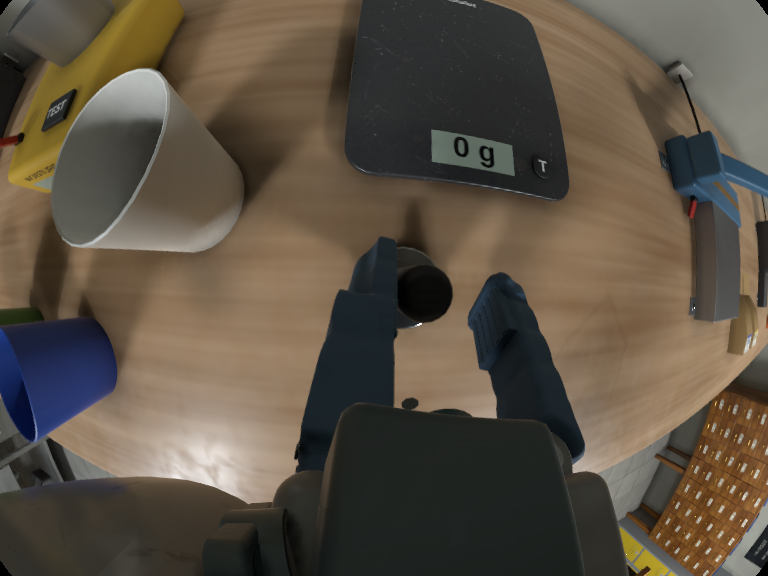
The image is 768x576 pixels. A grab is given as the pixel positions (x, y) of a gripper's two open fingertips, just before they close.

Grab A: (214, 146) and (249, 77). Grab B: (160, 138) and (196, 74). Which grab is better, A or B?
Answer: B

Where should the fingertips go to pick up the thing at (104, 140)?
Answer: [[132, 270], [210, 99]]

